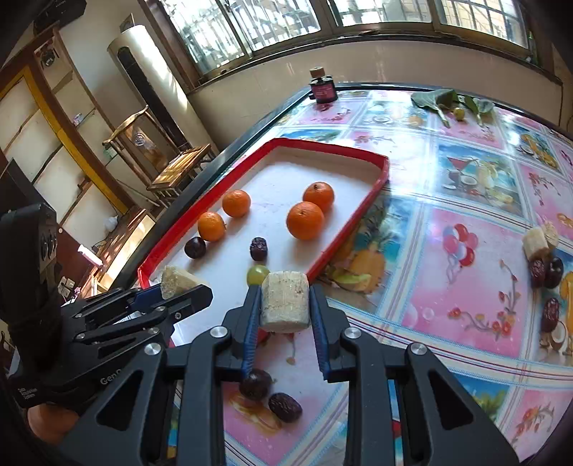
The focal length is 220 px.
What depth does the camera see pixel x=365, y=66 at in inches? Tell me briefly.
Roughly 32.5 inches.
I'd like to know the distance between pixel x=147, y=119 and pixel x=268, y=53. Measure in inches. Tell me briefly.
Best guess: 37.4 inches.
Given pixel x=222, y=136 and pixel x=224, y=91, return the one closer to the camera. Answer in a sentence.
Pixel x=224, y=91 is closer.
Distance from pixel x=224, y=91 to pixel x=365, y=66 in inches? Tell me briefly.
About 40.8 inches apart.
Need depth of pixel x=337, y=96 from the camera. Measure in inches. Answer in a sentence.
That's 16.6 inches.
How far back from the lens is pixel x=268, y=53 in inches? Answer in a sentence.
That's 41.8 inches.
Which is the more faraway one, pixel x=147, y=119 or pixel x=340, y=408? Answer in a sentence.
Pixel x=147, y=119 sits farther back.
